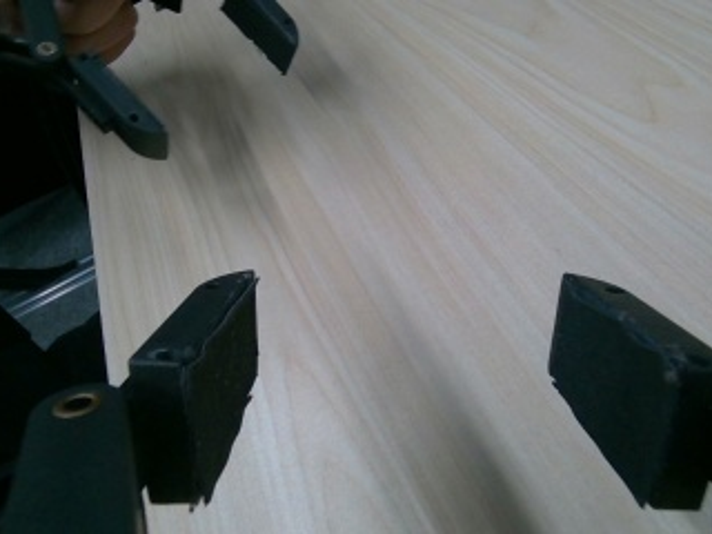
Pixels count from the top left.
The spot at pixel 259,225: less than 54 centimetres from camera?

yes

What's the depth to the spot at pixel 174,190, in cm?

about 24.7 centimetres

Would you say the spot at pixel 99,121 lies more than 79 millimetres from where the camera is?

yes

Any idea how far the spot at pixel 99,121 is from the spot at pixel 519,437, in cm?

about 18.1 centimetres

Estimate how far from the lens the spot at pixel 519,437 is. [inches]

about 5.5 inches

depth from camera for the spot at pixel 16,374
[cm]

about 31.4 centimetres

